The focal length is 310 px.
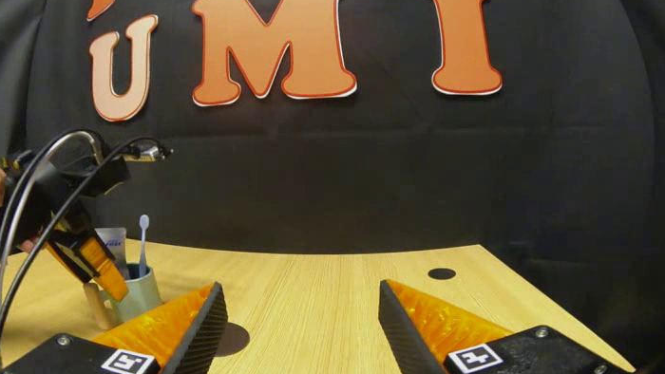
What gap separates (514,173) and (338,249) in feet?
1.444

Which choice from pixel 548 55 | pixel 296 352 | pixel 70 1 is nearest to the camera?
pixel 296 352

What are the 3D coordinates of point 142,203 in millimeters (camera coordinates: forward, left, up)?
(701, 503, -64)

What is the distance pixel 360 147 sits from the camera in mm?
605

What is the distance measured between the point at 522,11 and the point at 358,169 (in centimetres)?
58.0

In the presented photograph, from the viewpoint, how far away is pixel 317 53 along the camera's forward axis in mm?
551

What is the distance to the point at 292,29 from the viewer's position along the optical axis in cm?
54.2

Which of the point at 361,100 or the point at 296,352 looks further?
the point at 361,100

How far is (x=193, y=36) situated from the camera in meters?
0.571

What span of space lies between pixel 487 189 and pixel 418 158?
0.595 feet

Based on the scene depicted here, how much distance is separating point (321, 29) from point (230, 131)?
0.316 m

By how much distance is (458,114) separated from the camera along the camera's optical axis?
56.7 cm

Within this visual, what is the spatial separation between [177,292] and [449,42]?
766mm

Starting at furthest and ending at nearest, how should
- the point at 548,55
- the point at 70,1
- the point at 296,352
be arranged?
the point at 70,1 > the point at 548,55 > the point at 296,352

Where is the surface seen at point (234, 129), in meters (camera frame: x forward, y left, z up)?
(0.622, 0.212, 0.140)

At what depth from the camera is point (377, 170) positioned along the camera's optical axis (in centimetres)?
61.7

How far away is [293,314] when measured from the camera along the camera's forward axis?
43.4 cm

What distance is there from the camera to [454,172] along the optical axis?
602 millimetres

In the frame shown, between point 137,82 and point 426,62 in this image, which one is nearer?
point 426,62

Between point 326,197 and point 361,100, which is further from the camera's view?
point 326,197

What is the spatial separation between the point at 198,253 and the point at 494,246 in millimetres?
709

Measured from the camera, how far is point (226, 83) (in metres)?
0.591

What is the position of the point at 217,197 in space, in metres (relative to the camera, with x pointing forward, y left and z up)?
(0.673, 0.268, -0.033)
